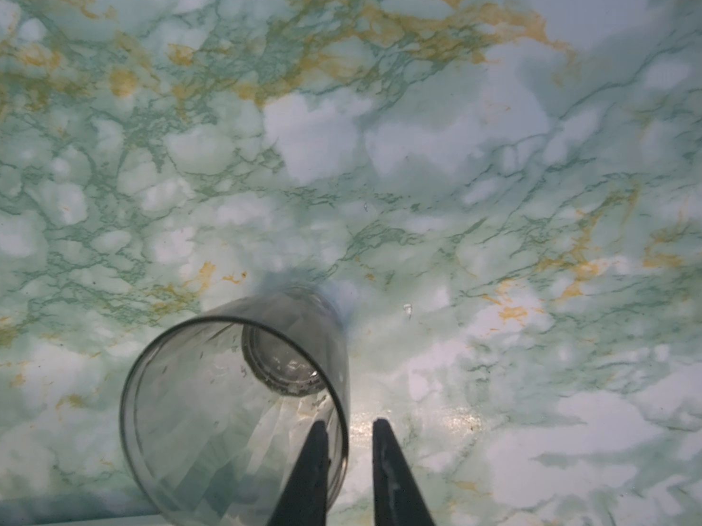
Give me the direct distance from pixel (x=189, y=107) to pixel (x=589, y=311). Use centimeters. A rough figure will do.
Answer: 22 centimeters
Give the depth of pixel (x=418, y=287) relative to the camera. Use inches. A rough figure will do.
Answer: 7 inches
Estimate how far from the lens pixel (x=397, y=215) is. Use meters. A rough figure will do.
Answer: 0.16 meters
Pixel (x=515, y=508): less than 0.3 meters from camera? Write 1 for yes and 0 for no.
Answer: 1
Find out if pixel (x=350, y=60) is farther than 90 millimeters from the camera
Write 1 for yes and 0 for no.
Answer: 1
